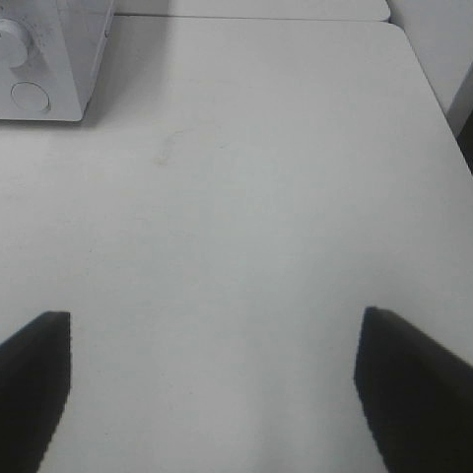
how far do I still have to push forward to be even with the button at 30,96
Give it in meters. 0.397 meters.
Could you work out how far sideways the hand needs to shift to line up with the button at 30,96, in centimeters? Left: 17.3 centimeters.
